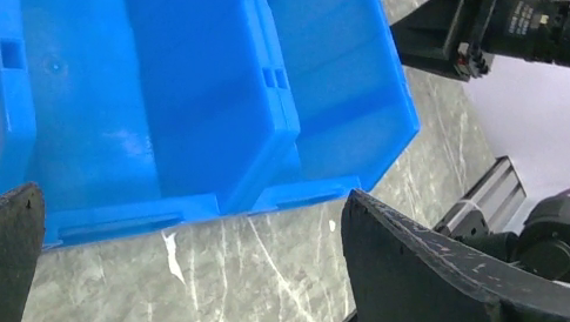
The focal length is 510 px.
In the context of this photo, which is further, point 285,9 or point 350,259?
point 285,9

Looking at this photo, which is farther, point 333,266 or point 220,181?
point 333,266

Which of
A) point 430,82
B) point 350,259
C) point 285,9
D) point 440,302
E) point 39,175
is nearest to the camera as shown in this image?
point 440,302

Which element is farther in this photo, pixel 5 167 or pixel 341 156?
pixel 341 156

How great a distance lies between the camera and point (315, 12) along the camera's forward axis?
0.437 m

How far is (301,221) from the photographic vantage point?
442 mm

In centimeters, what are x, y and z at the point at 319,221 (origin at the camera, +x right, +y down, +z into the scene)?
(2.8, 5.3, 45.9)

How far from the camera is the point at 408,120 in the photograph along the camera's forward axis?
1.283 feet

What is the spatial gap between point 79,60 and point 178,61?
6.6 cm

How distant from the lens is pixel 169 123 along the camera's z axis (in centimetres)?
33.0

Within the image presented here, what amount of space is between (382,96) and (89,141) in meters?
0.222

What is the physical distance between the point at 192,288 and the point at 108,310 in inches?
2.50

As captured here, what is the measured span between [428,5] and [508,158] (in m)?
0.417

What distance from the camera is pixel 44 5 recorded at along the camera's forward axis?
30.9 centimetres

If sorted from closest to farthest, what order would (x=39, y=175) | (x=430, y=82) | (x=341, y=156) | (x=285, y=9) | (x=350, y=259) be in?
(x=350, y=259)
(x=39, y=175)
(x=341, y=156)
(x=285, y=9)
(x=430, y=82)

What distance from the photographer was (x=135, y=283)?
1.017 feet

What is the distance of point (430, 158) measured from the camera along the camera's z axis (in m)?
0.652

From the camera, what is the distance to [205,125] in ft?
1.012

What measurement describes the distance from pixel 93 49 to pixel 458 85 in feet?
1.974

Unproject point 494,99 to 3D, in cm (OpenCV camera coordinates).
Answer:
(31.4, -9.5, 81.7)

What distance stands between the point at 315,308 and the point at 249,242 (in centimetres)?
8.4

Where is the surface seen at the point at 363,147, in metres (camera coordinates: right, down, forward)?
(0.061, -0.011, 0.416)

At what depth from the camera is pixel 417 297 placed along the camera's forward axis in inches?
3.89
